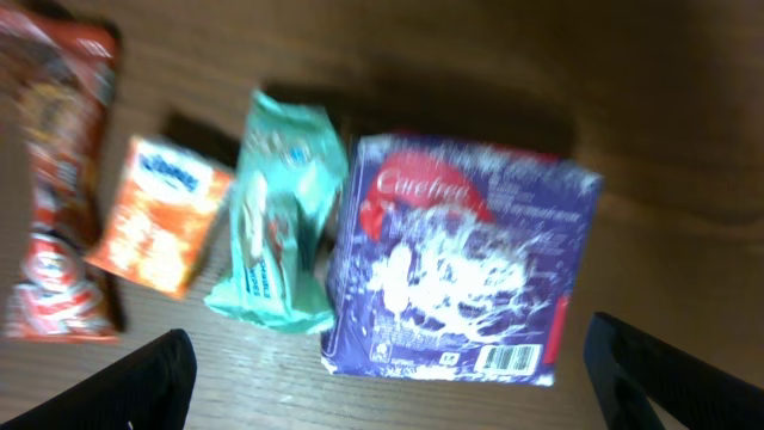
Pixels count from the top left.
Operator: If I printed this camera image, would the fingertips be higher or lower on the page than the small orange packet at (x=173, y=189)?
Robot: lower
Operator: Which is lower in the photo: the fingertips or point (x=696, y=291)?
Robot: the fingertips
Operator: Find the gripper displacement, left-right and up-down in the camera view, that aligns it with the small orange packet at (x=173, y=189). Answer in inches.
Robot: 4.0 left, then 0.1 up
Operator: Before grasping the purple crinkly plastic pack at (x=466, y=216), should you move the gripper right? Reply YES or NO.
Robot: YES
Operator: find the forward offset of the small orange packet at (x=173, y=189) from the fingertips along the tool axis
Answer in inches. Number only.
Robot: 4.2
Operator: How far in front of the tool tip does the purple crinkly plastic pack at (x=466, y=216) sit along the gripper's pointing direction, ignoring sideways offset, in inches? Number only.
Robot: 3.5
